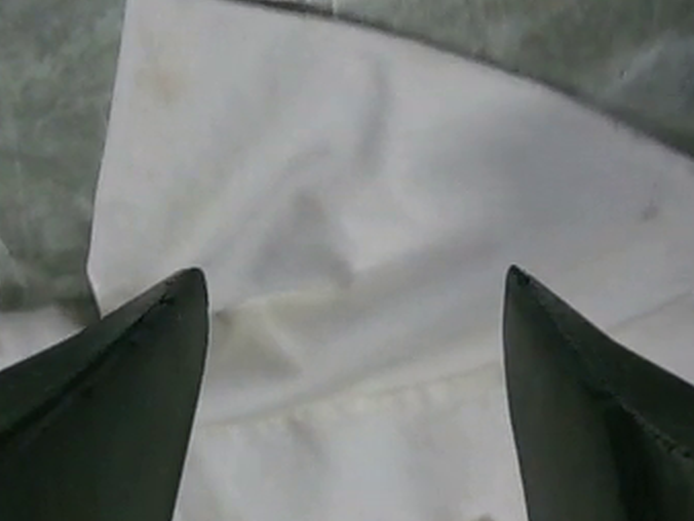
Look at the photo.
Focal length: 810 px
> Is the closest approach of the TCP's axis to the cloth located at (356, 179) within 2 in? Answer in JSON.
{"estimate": true}
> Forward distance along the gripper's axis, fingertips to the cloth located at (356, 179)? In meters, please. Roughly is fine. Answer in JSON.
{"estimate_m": 0.06}
